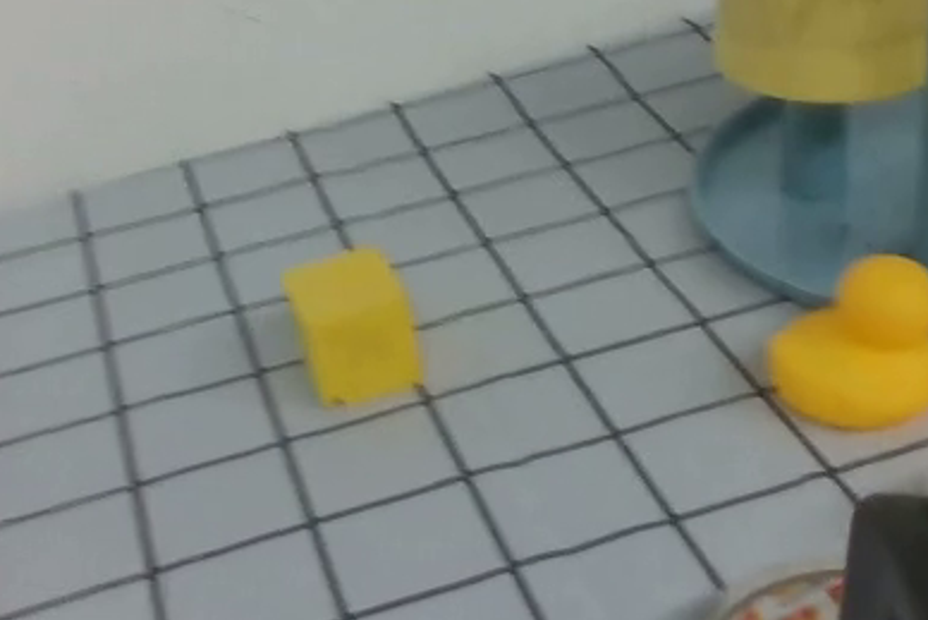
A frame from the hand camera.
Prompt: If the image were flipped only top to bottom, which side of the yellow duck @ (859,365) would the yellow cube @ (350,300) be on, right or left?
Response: left

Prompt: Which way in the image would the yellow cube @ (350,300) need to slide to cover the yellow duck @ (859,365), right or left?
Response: right

